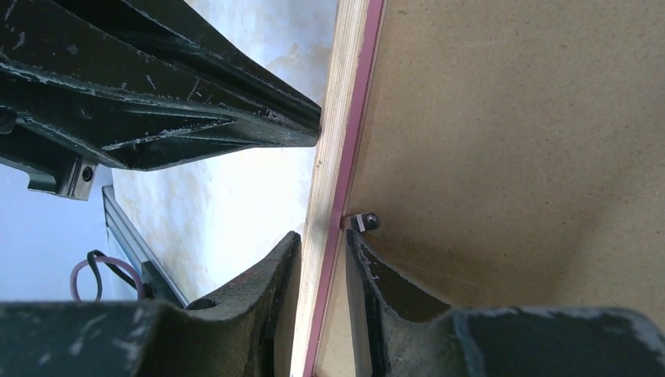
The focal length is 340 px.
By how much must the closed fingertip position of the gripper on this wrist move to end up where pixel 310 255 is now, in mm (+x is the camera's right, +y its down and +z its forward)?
(-7, 12, 19)

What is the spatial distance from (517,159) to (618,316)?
0.077 m

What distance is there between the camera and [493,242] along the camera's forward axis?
0.361 feet

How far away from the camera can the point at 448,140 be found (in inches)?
4.57

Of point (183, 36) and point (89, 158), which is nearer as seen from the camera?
point (183, 36)

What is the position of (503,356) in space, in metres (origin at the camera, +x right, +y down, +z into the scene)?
(0.016, 0.015, 0.031)

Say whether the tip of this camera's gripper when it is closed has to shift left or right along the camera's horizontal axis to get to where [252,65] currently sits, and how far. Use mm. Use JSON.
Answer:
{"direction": "left", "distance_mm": 24}

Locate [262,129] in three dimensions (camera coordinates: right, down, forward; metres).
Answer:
(-0.026, -0.023, 0.126)

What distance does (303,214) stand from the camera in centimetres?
19.1

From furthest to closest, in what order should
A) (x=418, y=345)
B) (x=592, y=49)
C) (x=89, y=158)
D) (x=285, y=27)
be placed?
1. (x=285, y=27)
2. (x=89, y=158)
3. (x=592, y=49)
4. (x=418, y=345)

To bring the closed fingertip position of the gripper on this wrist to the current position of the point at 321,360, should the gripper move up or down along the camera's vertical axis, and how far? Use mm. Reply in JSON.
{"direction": "down", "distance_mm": 76}

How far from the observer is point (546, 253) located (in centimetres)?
10.0

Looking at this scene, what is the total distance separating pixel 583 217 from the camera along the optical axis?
3.63 inches

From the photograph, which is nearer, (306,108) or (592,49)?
(592,49)

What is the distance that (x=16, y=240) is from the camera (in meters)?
0.506

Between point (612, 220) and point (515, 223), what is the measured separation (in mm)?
24

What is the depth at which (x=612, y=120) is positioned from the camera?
8.4cm

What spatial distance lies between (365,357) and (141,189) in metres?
0.410

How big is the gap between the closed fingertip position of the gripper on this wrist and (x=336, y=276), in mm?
30

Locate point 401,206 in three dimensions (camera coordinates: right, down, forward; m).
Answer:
(0.027, 0.006, 0.134)

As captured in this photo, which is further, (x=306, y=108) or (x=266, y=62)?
(x=266, y=62)

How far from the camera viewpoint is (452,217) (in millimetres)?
119

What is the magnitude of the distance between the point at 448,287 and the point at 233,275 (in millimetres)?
192

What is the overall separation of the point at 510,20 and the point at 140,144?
13.6 centimetres

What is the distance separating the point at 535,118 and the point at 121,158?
0.469 feet

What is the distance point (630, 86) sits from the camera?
8.0 cm

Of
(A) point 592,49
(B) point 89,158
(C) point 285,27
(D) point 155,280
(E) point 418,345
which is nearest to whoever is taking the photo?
(E) point 418,345
